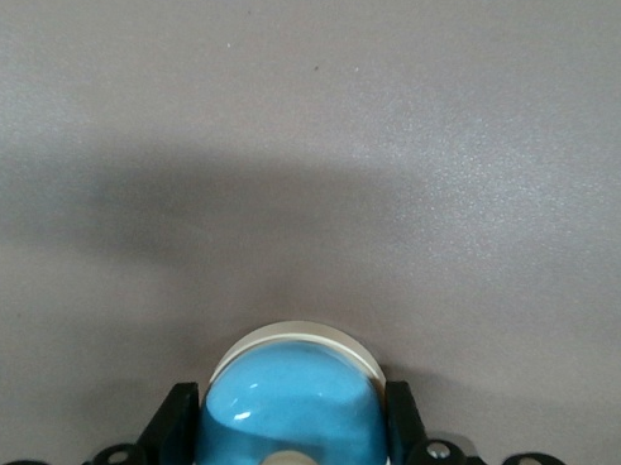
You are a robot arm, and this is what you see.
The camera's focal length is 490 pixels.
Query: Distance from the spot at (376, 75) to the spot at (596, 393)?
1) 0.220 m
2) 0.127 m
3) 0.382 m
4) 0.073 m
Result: 2)
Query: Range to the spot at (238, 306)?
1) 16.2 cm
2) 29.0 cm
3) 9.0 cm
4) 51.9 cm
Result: 1)
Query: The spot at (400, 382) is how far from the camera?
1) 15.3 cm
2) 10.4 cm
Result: 1)
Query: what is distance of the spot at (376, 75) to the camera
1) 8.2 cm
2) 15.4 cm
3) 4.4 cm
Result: 2)
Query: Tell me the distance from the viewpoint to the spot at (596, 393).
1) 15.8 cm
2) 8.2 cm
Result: 1)
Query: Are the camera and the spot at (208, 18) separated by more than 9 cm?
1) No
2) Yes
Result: 2)
